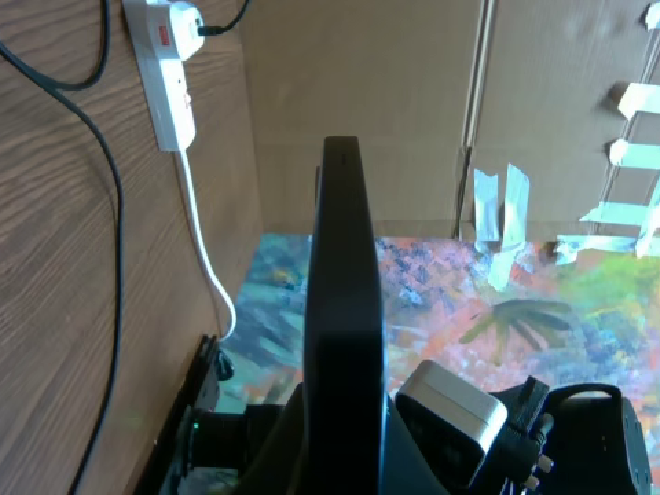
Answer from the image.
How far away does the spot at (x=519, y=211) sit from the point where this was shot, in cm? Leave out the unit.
99.3
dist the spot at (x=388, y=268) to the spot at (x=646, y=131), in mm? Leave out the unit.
621
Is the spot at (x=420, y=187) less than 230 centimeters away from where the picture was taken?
yes
